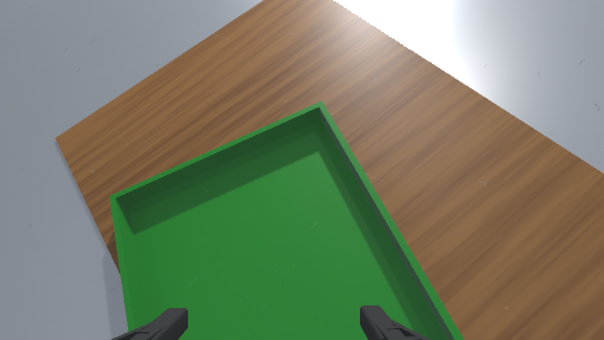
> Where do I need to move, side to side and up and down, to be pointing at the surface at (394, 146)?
Right: 7.8 cm, then up: 9.3 cm.
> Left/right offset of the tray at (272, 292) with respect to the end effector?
Left: 0.4 cm.
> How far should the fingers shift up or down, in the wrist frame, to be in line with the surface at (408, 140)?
Up: 9.7 cm.
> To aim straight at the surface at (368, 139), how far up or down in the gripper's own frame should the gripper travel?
Up: 9.9 cm.
